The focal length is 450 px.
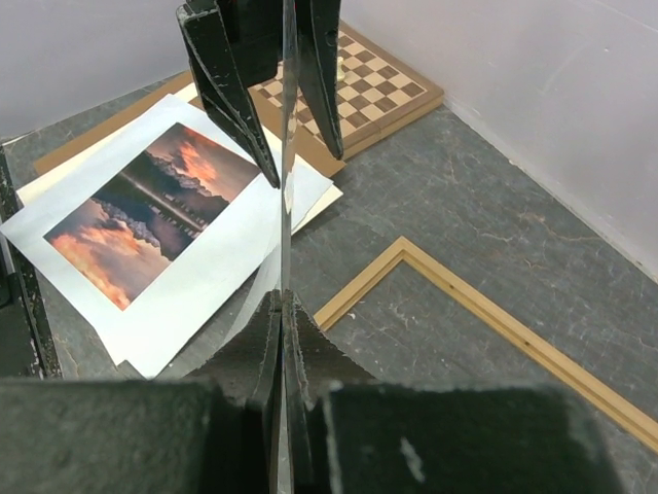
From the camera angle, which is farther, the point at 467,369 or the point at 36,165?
the point at 36,165

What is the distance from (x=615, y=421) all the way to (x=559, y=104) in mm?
391

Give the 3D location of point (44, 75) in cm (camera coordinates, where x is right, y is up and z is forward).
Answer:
(-52.3, 31.6, 76.6)

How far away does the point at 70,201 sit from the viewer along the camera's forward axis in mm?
662

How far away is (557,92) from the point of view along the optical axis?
1.991 feet

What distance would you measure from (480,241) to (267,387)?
0.60 m

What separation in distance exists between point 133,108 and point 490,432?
0.86 meters

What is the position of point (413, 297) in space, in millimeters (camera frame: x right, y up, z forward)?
(107, -65, 581)

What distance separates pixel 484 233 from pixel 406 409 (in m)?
0.64

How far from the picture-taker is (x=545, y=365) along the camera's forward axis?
53.3 centimetres

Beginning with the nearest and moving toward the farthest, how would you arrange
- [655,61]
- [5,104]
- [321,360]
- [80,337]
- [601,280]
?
[321,360] < [655,61] < [80,337] < [601,280] < [5,104]

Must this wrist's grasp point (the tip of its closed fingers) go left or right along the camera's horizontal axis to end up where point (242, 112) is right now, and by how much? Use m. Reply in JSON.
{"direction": "left", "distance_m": 0.038}

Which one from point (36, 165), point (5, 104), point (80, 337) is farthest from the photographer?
point (5, 104)

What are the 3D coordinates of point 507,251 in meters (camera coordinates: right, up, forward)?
(0.238, -0.006, 0.620)

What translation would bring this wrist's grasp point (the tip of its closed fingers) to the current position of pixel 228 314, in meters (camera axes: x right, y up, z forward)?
(-0.115, -0.069, 0.416)

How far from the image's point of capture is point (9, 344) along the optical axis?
534mm

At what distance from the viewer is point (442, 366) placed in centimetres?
53.3

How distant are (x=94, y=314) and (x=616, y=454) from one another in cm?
62.5

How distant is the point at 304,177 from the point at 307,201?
0.04 meters

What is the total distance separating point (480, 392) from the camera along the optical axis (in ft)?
0.12

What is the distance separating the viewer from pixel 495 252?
0.62 m

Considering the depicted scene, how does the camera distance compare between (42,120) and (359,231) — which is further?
(42,120)

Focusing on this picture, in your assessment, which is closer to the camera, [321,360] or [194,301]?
[321,360]

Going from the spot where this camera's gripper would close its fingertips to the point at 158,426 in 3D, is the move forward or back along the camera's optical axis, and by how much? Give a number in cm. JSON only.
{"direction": "back", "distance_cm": 11.8}

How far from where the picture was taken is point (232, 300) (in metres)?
0.57

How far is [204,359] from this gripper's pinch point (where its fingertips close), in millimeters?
425

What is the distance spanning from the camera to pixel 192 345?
0.54 m
